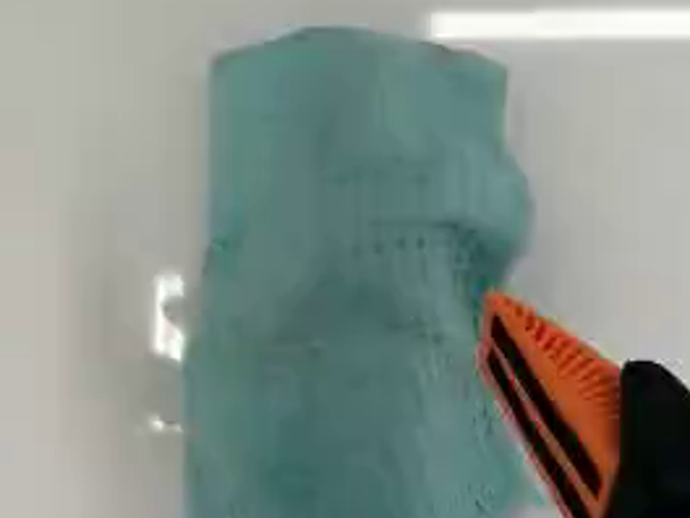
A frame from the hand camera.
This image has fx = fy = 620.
Prompt: What's farther from the viewpoint: pixel (275,422) or pixel (103,341)?
Response: Pixel (103,341)

Prompt: between pixel (458,160) and pixel (547,312) which is further from camera
Response: Pixel (547,312)

Prompt: Report the depth value at pixel (513,187).
Response: 26.7 centimeters

